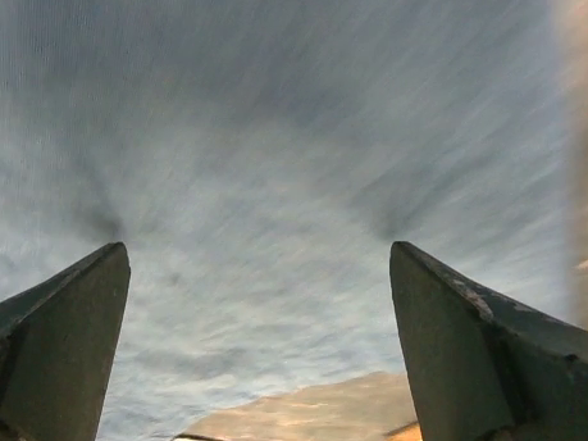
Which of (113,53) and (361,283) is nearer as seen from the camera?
(113,53)

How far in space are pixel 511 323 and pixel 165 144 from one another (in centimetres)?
9.2

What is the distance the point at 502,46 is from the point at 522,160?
0.134 ft

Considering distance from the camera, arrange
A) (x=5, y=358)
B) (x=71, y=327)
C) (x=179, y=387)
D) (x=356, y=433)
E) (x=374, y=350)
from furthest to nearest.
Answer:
(x=356, y=433) → (x=179, y=387) → (x=374, y=350) → (x=71, y=327) → (x=5, y=358)

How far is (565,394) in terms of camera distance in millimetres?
65

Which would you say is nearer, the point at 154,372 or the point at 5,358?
the point at 5,358

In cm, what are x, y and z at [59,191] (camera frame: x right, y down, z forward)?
(-6.9, -0.8, 14.3)

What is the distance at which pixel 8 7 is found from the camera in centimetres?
10.0

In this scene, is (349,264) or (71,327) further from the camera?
(349,264)

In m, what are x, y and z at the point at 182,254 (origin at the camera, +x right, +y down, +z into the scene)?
(-0.038, 0.011, 0.170)

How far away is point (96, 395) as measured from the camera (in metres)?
0.121

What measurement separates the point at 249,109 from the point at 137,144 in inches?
1.27

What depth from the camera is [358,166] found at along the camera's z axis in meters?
0.143

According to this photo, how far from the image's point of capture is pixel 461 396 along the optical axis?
0.098m

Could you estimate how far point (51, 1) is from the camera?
0.100m

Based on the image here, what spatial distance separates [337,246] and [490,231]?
51 millimetres

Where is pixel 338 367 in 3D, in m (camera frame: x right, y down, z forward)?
(0.021, 0.070, 0.246)

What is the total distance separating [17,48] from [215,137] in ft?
0.169

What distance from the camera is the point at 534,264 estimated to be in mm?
187

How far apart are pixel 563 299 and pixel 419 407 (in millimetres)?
113

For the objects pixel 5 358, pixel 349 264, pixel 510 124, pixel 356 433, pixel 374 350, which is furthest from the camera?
pixel 356 433

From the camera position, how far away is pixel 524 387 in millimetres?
75

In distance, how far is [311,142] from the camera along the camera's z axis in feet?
0.443
